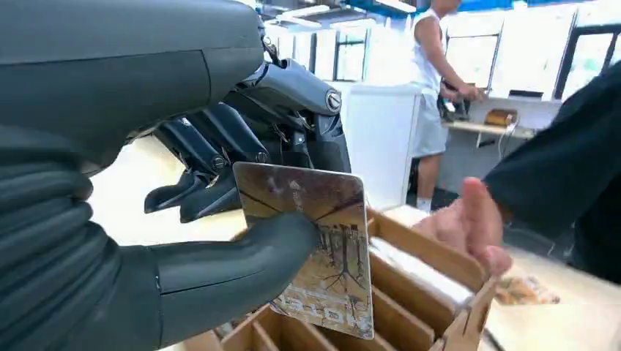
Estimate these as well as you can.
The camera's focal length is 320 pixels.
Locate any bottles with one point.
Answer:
I don't see any bottles in this image.
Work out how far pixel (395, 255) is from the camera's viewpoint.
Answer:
Roughly 24.0 cm from the viewpoint.
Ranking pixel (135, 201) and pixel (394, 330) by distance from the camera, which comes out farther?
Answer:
I'd go with pixel (135, 201).
